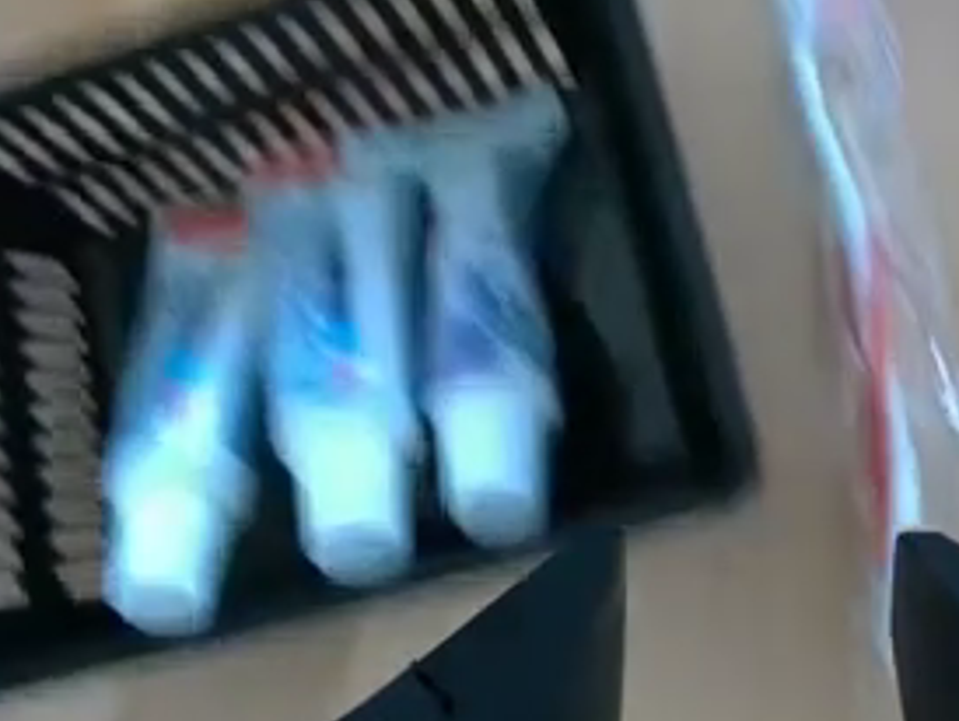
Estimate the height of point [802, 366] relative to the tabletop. Its height is 0.0 centimetres.
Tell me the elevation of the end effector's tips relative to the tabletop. The drop is 11.7 centimetres.
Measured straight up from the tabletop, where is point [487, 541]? It's 5.0 centimetres up.
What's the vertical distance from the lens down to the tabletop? The camera is at 22.8 centimetres.
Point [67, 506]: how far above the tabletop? It's 1.8 centimetres up.
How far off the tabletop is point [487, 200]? Its height is 3.0 centimetres.
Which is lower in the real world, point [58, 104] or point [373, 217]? It's point [373, 217].
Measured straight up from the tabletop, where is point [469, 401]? It's 4.6 centimetres up.
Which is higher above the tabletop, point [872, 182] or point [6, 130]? Point [6, 130] is higher.
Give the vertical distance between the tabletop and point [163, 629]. It's 5.3 centimetres up.
